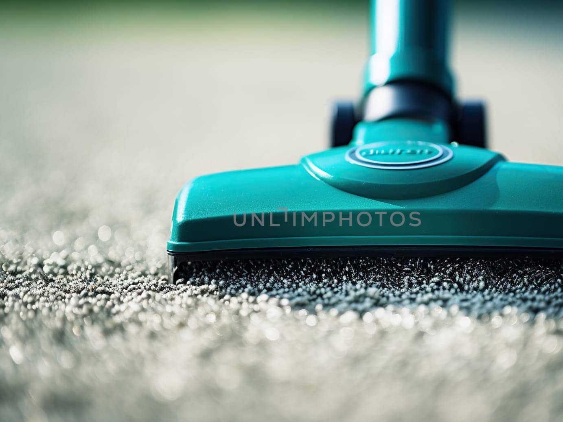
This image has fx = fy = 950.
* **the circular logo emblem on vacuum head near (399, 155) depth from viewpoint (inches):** 22.6
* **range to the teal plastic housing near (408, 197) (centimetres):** 54.0
